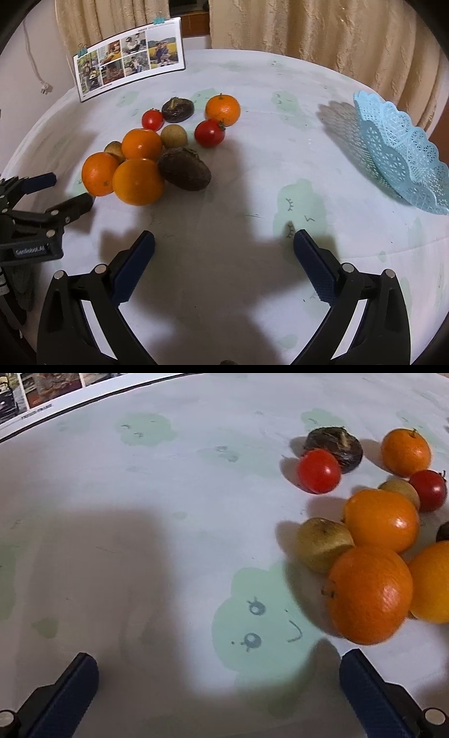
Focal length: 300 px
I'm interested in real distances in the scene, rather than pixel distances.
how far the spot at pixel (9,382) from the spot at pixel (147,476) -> approximately 9 in
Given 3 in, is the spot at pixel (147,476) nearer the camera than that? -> no
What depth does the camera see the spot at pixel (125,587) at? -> approximately 5 in
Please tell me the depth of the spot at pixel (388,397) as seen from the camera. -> approximately 12 in
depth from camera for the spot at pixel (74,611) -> approximately 5 in
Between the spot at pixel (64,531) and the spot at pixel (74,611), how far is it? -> approximately 2 in
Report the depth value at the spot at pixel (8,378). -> approximately 8 in
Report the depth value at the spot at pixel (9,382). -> approximately 8 in
